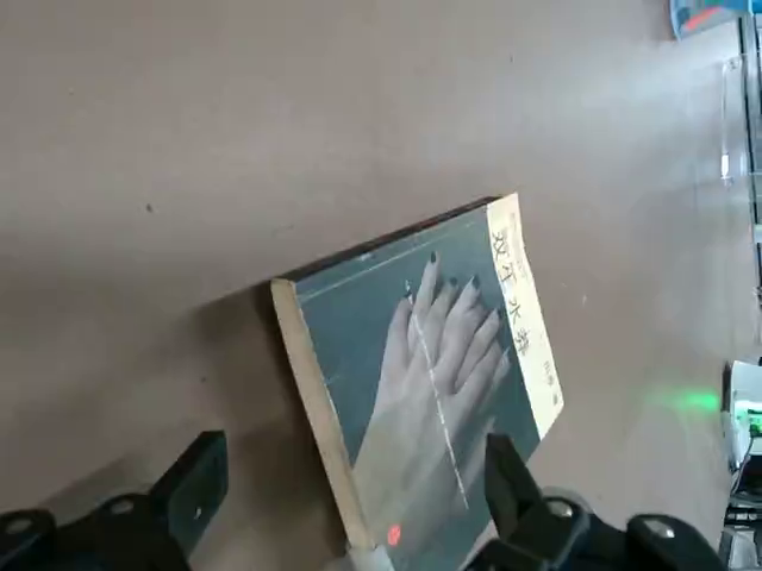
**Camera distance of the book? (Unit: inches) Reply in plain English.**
I'd estimate 8.5 in.

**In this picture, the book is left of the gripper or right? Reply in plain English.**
It's right for the book.

